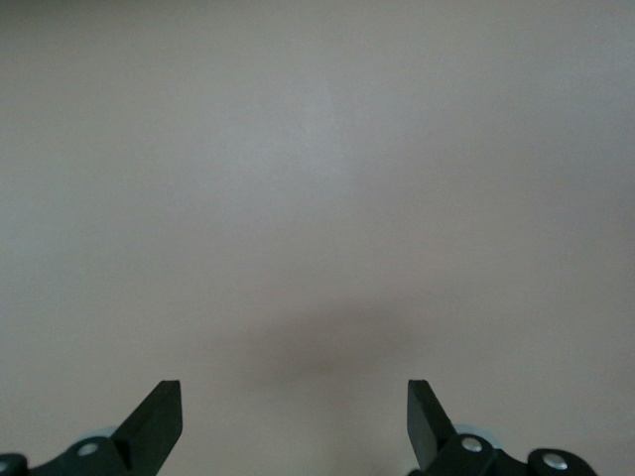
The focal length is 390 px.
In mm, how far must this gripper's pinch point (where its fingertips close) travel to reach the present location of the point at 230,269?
459

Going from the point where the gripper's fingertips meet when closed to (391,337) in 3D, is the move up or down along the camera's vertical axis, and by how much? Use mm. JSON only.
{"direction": "down", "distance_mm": 91}

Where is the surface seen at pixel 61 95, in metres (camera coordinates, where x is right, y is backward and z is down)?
(-0.392, -0.576, -0.222)

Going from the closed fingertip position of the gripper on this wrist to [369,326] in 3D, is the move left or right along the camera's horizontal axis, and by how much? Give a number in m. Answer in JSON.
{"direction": "right", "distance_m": 0.089}

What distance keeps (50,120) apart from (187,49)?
23.6cm

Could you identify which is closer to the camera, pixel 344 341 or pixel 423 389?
pixel 423 389

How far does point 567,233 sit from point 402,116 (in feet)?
1.050

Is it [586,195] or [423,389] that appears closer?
[423,389]

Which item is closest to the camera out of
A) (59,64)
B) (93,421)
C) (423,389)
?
(423,389)

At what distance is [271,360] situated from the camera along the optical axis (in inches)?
24.32

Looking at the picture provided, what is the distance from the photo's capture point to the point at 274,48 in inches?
22.53

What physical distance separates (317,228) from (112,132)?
346 millimetres

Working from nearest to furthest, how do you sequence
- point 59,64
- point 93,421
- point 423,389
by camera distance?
point 423,389 < point 59,64 < point 93,421

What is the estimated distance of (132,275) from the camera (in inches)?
23.75

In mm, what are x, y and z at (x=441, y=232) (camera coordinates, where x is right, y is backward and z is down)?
(189, -602, -15)

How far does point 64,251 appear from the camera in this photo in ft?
1.964

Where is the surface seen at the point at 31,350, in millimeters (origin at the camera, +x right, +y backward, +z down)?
(-465, -612, 174)

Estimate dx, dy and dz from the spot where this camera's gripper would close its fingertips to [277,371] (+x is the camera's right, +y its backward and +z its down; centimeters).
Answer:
(-5.9, -45.5, 14.6)

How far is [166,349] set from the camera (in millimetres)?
615

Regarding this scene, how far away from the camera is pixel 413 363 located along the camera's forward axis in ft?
2.035

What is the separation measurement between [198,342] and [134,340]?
0.104 meters

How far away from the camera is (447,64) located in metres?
0.578

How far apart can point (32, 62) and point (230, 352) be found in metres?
0.531

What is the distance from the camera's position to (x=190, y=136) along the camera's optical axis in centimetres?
58.4

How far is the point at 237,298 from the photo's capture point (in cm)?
60.8

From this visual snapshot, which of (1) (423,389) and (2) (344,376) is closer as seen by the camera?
(1) (423,389)

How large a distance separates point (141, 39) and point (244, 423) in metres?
0.621
